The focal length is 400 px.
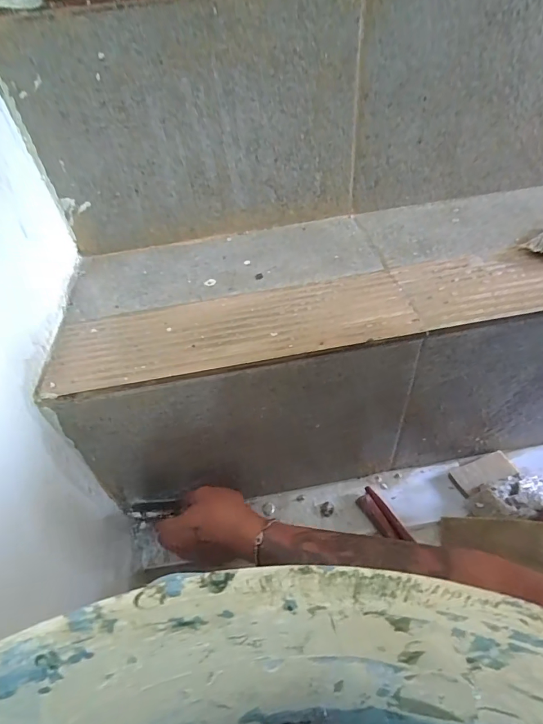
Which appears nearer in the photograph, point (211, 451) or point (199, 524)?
point (199, 524)

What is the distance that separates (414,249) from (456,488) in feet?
0.945

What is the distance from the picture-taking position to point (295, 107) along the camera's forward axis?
413 mm

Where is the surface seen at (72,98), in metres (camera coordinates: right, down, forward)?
(-0.183, -0.241, 0.386)

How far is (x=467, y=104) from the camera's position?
43.4 centimetres

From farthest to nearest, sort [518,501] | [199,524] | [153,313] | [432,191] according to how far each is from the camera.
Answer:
[432,191]
[518,501]
[153,313]
[199,524]

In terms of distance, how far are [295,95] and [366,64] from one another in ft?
0.233

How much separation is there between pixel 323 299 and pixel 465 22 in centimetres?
28.3

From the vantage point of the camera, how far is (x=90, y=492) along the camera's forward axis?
1.293 ft

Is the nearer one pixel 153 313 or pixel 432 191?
pixel 153 313

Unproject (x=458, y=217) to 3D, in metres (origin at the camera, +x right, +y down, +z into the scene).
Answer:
(0.218, -0.167, 0.474)

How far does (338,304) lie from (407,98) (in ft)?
0.752

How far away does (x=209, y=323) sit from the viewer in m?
0.380

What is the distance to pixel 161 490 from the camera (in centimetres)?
45.1

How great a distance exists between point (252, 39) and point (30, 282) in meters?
0.298

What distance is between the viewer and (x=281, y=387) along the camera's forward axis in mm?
362

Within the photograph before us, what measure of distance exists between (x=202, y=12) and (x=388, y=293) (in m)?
0.287

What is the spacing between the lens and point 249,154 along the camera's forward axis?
43.7cm

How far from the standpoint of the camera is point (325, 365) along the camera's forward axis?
1.156 ft

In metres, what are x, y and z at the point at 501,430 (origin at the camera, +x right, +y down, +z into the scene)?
(0.278, 0.084, 0.478)

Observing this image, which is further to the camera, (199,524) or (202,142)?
(202,142)

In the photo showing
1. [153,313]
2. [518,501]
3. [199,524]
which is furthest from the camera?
[518,501]

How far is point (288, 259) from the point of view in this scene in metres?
0.444
